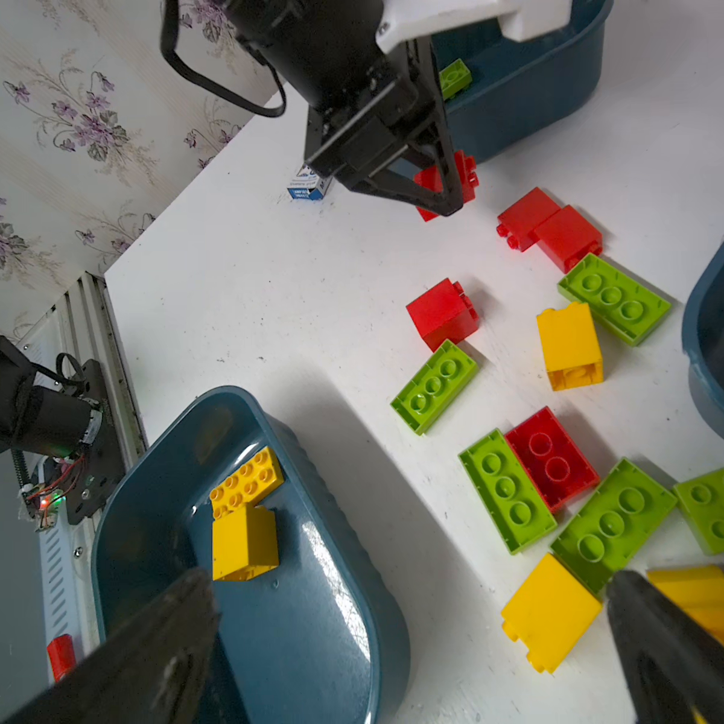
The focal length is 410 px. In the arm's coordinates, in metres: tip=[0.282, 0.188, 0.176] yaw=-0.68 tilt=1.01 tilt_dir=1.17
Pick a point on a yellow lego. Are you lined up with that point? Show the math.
Yellow lego: pixel (550, 612)
Going straight down, the gripper lands at: (513, 586)
Error right in the picture: about 0.016 m
Error up in the picture: about -0.010 m
Picture right, in the arm's axes = (cos(yaw), sin(yaw)) = (cos(-0.68), sin(-0.68)) = (0.778, -0.629)
Picture up, in the arm's axes = (-sin(yaw), cos(yaw)) = (0.629, 0.778)
Move = error right * picture right + error up * picture up = 0.016 * (0.778, -0.629) + (-0.010) * (0.629, 0.778) = (0.006, -0.018) m
Goal = tip + move = (0.282, 0.188) + (0.006, -0.018) = (0.288, 0.170) m
Distance to move = sqrt(0.006^2 + (-0.018)^2) = 0.019 m
Lined up (within 0.02 m)? 0.019 < 0.02, so yes
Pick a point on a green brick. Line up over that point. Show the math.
Green brick: pixel (502, 481)
Going straight down, the gripper lands at: (513, 586)
Error right in the picture: about -0.004 m
Error up in the picture: about 0.054 m
Picture right, in the arm's axes = (cos(yaw), sin(yaw)) = (cos(-0.68), sin(-0.68)) = (0.778, -0.629)
Picture up, in the arm's axes = (-sin(yaw), cos(yaw)) = (0.629, 0.778)
Move = error right * picture right + error up * picture up = -0.004 * (0.778, -0.629) + 0.054 * (0.629, 0.778) = (0.031, 0.045) m
Goal = tip + move = (0.282, 0.188) + (0.031, 0.045) = (0.313, 0.233) m
Distance to move = sqrt(0.031^2 + 0.045^2) = 0.055 m
Lined up already (within 0.02 m)? 0.055 >= 0.02, so no
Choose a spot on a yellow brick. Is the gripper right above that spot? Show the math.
Yellow brick: pixel (244, 544)
Going straight down, the gripper lands at: (513, 586)
Error right in the picture: about -0.182 m
Error up in the picture: about 0.026 m
Picture right, in the arm's axes = (cos(yaw), sin(yaw)) = (cos(-0.68), sin(-0.68)) = (0.778, -0.629)
Picture up, in the arm's axes = (-sin(yaw), cos(yaw)) = (0.629, 0.778)
Move = error right * picture right + error up * picture up = -0.182 * (0.778, -0.629) + 0.026 * (0.629, 0.778) = (-0.125, 0.135) m
Goal = tip + move = (0.282, 0.188) + (-0.125, 0.135) = (0.157, 0.323) m
Distance to move = sqrt((-0.125)^2 + 0.135^2) = 0.184 m
Lined up (within 0.02 m)? 0.184 >= 0.02, so no
